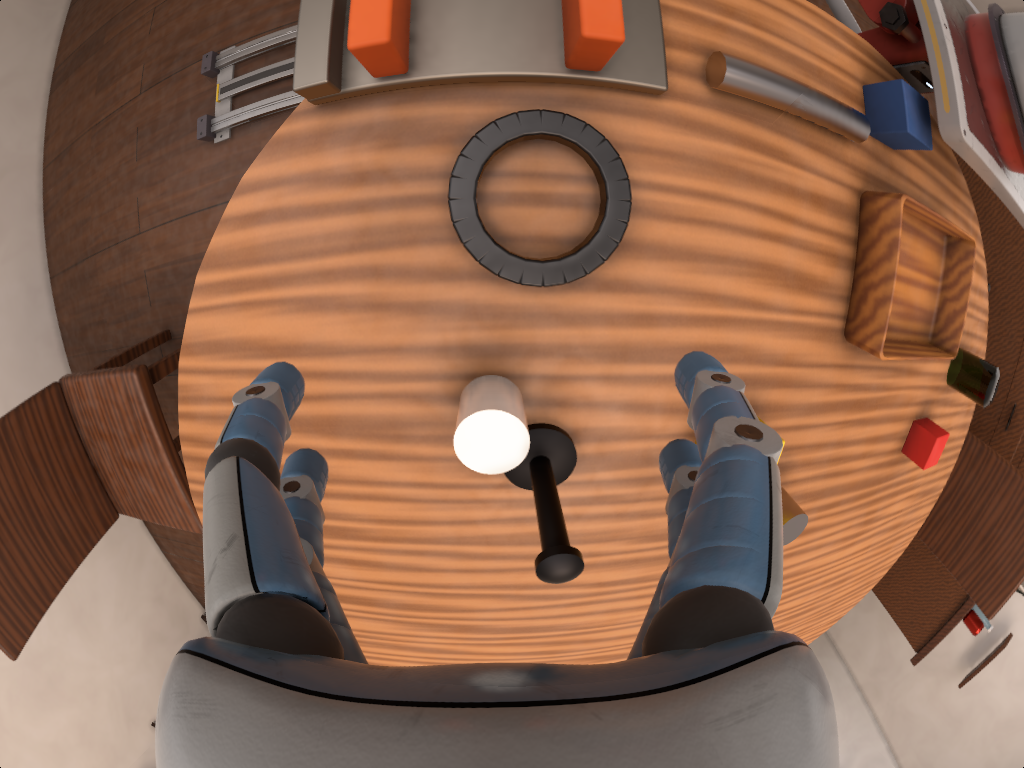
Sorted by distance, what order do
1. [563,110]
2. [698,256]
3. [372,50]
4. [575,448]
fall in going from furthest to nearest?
1. [575,448]
2. [698,256]
3. [563,110]
4. [372,50]

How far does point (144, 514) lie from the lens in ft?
2.15

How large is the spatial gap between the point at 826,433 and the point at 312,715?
440 millimetres

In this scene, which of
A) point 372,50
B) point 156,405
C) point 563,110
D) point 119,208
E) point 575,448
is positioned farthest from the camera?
point 119,208

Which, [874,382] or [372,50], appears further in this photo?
[874,382]

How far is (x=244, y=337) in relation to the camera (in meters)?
0.23

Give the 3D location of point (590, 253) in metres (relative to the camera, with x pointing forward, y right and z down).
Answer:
(0.212, 0.046, -0.076)

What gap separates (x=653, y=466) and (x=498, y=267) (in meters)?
0.20

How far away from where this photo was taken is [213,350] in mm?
236

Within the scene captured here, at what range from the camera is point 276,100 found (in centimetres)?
67.7

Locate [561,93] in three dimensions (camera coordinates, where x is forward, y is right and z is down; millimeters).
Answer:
(185, 30, -175)

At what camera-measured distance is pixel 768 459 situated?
6.6 centimetres

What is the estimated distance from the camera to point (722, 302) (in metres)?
0.24

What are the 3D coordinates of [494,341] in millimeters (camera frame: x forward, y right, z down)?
(248, -11, -27)

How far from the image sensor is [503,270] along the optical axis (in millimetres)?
214

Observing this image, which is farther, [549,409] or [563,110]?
[549,409]

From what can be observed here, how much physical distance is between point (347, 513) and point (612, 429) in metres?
0.23

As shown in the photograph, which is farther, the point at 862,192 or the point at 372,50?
the point at 862,192

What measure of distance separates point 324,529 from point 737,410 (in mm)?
346

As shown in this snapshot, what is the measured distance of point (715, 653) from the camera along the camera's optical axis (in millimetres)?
30

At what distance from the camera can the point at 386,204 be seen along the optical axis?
0.21 metres

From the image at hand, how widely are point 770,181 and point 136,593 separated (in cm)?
262.8

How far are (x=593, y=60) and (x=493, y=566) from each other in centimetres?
39.5
